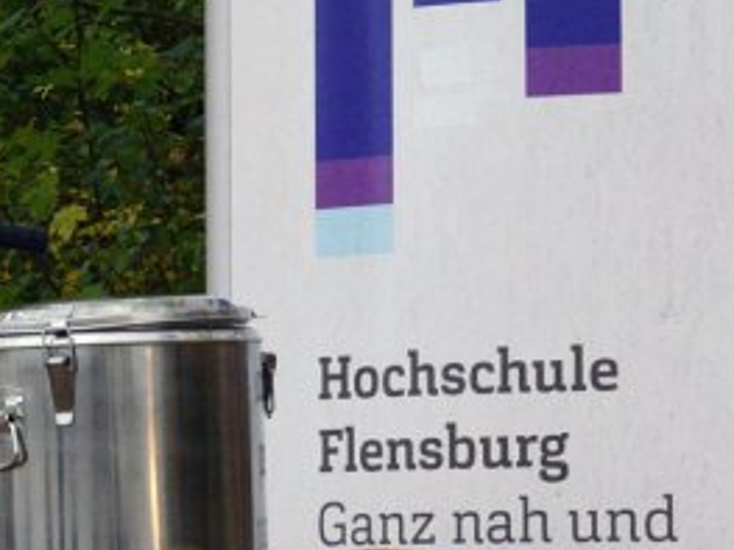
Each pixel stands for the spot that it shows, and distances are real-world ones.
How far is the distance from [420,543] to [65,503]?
1.17 m

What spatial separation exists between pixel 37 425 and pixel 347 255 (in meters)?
1.19

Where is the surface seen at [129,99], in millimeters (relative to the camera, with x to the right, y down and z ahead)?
(-768, -569, 10246)

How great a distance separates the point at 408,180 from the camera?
6051 millimetres

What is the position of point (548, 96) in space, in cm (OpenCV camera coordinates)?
(34, -33, 593)

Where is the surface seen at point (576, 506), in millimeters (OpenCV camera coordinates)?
(392, 433, 5920)

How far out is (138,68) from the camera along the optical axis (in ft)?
32.1

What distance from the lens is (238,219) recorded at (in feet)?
20.5

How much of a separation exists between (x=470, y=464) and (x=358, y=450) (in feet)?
0.77

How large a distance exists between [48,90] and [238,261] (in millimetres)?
3634

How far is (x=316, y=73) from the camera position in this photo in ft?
20.2

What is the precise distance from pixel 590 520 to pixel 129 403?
122 centimetres

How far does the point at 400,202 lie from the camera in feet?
19.9

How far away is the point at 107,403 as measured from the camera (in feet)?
16.5

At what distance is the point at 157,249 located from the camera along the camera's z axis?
32.1ft

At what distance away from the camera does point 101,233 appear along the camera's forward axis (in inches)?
387

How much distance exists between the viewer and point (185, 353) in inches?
199

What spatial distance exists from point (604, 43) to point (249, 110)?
2.51ft
